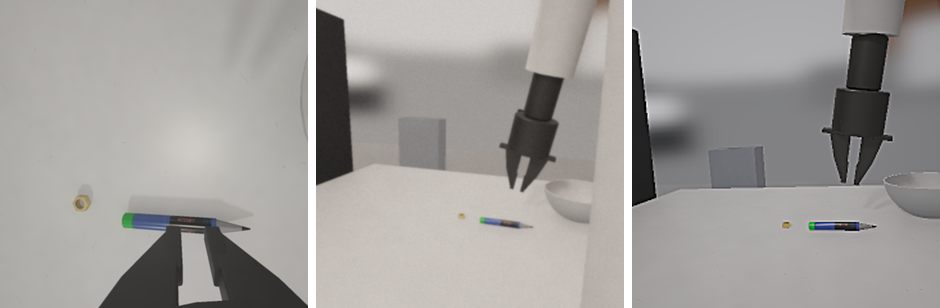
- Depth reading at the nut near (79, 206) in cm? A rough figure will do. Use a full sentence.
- The scene depth at the nut near (79, 206) is 21 centimeters.
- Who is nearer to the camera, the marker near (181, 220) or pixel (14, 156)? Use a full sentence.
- In this photo, of the marker near (181, 220) and pixel (14, 156), the one closer to the camera is the marker near (181, 220).
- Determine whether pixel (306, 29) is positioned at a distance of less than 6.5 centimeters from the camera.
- no
